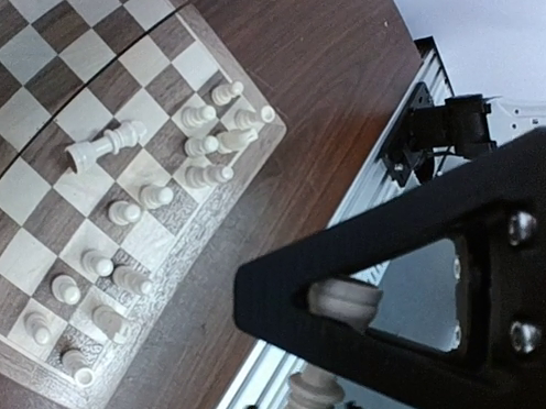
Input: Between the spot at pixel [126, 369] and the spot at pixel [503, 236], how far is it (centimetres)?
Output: 24.6
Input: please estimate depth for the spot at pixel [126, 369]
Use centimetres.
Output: 22.7
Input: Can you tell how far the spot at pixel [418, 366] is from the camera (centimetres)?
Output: 6.2
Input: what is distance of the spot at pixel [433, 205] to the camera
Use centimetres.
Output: 6.7
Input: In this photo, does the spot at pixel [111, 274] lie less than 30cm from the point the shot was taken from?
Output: yes
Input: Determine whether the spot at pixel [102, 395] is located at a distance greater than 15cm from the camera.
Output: yes
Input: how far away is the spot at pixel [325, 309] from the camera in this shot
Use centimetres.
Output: 7.6
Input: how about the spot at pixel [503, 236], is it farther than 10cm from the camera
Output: no
